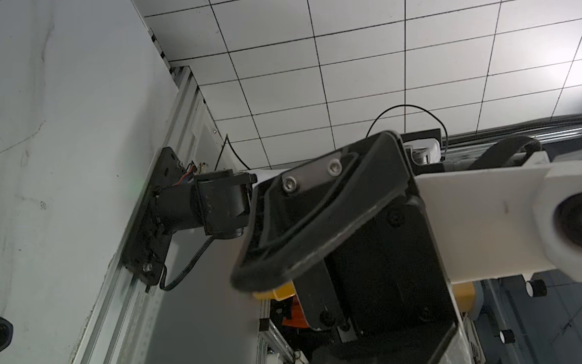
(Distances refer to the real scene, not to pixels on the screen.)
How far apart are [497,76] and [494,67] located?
25mm

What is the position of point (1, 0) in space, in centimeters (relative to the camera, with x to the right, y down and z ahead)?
(-25.5, -15.0, 33.0)

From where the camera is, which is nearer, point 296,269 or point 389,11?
point 296,269

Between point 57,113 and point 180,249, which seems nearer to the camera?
point 57,113

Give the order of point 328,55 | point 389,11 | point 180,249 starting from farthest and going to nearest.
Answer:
point 328,55 > point 389,11 > point 180,249

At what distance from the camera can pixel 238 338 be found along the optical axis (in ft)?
2.477

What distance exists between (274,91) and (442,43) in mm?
343

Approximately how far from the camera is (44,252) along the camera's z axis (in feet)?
1.097

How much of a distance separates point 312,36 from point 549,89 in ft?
1.730

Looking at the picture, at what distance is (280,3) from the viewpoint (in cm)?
60.2

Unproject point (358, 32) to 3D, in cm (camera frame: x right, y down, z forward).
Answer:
(12.9, -26.1, 63.3)

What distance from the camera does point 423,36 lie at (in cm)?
63.3

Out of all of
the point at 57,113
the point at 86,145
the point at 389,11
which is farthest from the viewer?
the point at 389,11

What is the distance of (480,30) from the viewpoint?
24.54 inches

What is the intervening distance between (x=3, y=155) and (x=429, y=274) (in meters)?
0.351

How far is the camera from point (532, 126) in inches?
30.09

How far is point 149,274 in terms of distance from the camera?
1.534ft

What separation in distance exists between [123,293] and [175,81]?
0.379 metres

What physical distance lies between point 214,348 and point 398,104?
1.953 ft

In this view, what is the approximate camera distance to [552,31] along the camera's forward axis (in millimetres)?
616

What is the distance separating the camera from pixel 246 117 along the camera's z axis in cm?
76.3

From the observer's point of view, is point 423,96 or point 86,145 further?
point 423,96

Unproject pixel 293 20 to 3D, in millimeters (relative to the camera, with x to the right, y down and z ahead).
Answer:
(7, -271, 621)
